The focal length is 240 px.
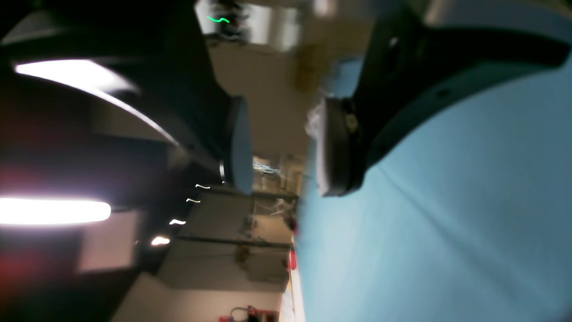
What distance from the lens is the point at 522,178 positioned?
0.141m

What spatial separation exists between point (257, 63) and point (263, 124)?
60.3 centimetres

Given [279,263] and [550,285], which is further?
[279,263]

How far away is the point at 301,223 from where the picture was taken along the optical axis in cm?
88.0

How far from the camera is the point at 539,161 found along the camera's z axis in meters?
0.132

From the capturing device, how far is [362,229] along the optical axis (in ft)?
1.160

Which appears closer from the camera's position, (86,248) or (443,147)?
(443,147)

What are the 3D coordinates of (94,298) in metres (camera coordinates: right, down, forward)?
(-2.105, 1.526, 2.648)

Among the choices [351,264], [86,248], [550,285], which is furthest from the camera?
[86,248]

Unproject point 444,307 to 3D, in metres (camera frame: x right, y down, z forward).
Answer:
(0.123, 0.113, 0.186)

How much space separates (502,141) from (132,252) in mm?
1182

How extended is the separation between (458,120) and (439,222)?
0.285 ft

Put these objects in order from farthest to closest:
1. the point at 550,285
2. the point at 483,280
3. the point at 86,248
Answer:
1. the point at 86,248
2. the point at 483,280
3. the point at 550,285

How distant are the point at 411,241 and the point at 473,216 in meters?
0.078

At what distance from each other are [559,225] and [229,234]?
4175 millimetres

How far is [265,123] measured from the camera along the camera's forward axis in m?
2.496

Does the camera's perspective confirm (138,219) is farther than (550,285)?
Yes

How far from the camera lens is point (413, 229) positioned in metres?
0.236

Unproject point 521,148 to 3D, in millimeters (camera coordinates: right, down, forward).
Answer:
(142, -7, 144)

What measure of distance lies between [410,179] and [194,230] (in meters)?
4.242

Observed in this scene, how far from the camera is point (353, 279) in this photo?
36.1cm

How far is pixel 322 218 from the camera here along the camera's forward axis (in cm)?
59.6

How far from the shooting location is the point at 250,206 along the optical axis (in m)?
3.982
